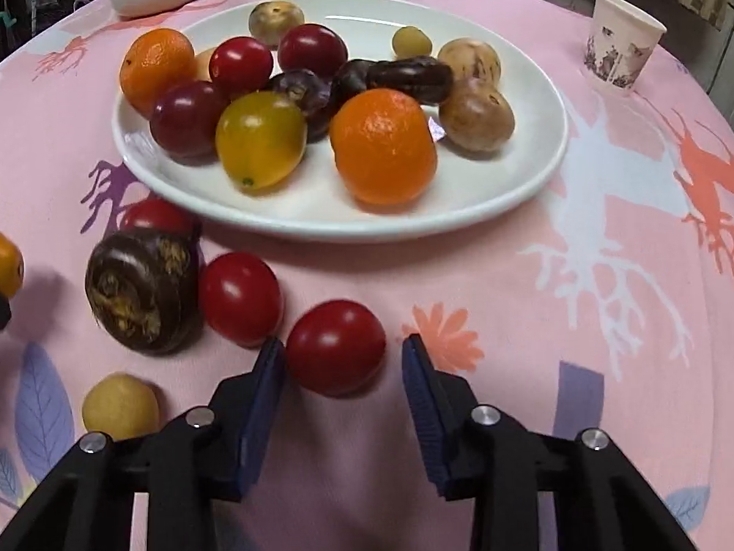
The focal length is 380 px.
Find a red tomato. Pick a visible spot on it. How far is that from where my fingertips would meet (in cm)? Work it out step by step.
Where the fingertips would meet: pixel (347, 354), depth ~ 12.9 cm
Red tomato: pixel (336, 347), depth ~ 10.8 cm
Forward = object depth - fingertip depth = 10.8 - 12.9 = -2.1 cm
Right of the fingertips ~ -0.4 cm
Down from the fingertips ~ -0.8 cm
Distance = sqrt(forward**2 + right**2 + down**2) = sqrt((-2.1)**2 + (-0.4)**2 + (-0.8)**2) = 2.3 cm
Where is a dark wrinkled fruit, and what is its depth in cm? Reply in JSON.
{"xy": [142, 291], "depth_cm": 10.9}
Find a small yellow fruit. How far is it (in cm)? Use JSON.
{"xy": [120, 404], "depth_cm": 9.5}
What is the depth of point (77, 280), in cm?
14.3
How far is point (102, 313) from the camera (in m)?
0.113
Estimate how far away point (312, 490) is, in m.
0.103
